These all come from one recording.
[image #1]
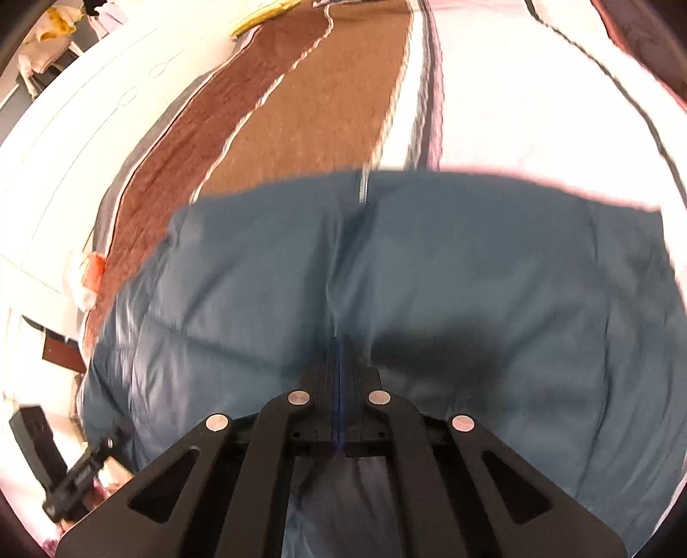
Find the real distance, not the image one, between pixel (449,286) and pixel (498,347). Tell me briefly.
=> Somewhere around 0.044 m.
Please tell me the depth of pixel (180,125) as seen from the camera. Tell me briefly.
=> Close to 0.494 m.
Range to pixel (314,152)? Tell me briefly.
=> Somewhere near 0.277 m.
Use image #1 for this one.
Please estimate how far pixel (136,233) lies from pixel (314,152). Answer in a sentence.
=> I'd say 0.393 m.
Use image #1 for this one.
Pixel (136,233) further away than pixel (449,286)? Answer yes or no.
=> Yes
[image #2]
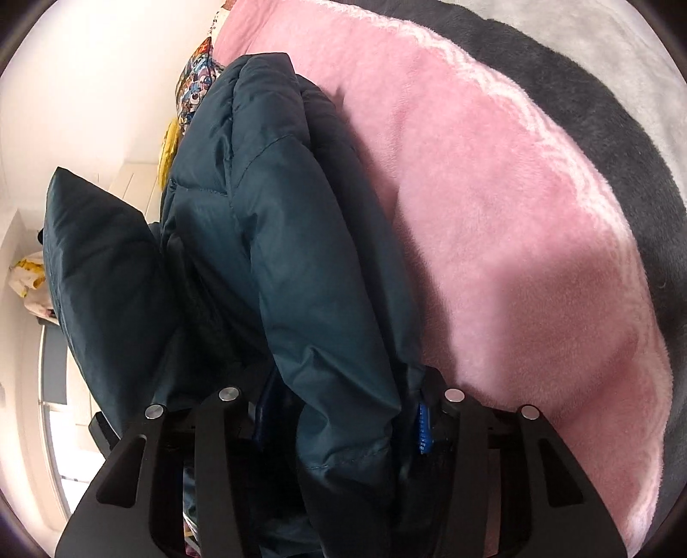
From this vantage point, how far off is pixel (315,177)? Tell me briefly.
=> 0.094 m from the camera.
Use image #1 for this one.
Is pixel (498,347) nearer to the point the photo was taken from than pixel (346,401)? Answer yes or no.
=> No
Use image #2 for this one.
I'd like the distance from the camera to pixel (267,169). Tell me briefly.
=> 0.089 m from the camera.
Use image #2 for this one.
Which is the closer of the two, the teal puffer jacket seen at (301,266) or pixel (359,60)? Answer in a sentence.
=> The teal puffer jacket seen at (301,266) is nearer the lens.
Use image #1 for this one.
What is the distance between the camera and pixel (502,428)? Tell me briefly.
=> Roughly 0.104 m from the viewpoint.
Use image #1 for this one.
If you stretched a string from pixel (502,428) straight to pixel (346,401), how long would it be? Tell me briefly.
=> approx 0.095 m
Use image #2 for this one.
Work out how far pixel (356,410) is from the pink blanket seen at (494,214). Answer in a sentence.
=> It comes to 0.082 m.
